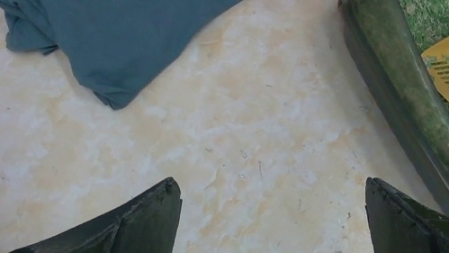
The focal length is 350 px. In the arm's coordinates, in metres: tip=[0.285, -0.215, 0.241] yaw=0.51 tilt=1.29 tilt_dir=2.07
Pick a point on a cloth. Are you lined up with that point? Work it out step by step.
Cloth: pixel (123, 2)
Where the gripper would land, going straight down: (265, 252)
Offset right in the picture ≈ -0.172 m
Offset up in the picture ≈ 0.278 m
Picture right, in the arm's axes = (cos(yaw), sin(yaw)) = (cos(0.51), sin(0.51)) = (0.873, 0.488)
Picture up, in the arm's axes = (-sin(yaw), cos(yaw)) = (-0.488, 0.873)
Move = offset right × picture right + offset up × picture up = -0.172 × (0.873, 0.488) + 0.278 × (-0.488, 0.873) = (-0.286, 0.159) m
New position = tip + move = (0.285, -0.215) + (-0.286, 0.159) = (-0.001, -0.056) m
Length of the move = √((-0.286)² + 0.159²) = 0.327 m
Lined up (within 0.02 m)? 0.327 ≥ 0.02, so no
